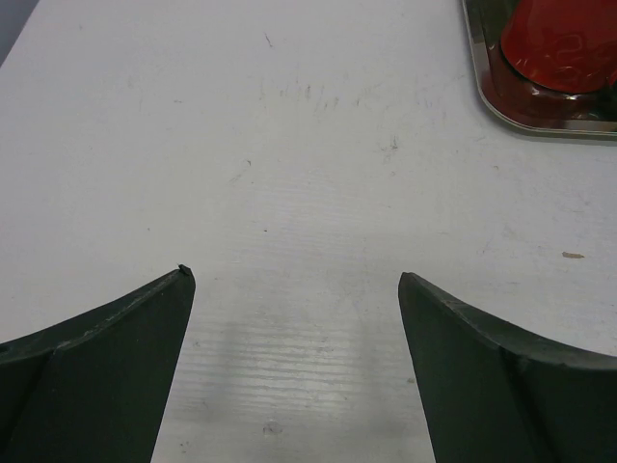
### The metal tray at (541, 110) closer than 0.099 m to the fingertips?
no

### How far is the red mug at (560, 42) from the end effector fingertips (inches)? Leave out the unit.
9.7

